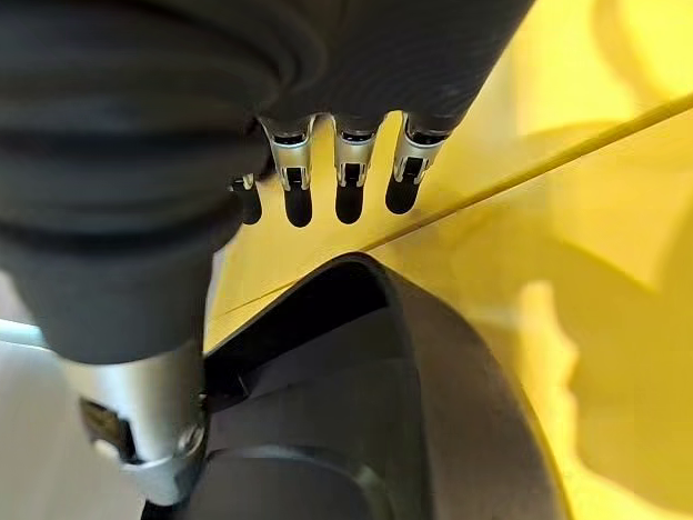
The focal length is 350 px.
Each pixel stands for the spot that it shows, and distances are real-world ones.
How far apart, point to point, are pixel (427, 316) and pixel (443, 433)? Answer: 3.6 centimeters.
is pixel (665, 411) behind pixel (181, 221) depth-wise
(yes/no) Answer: Yes.
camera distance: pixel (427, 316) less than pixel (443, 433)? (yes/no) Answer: No.
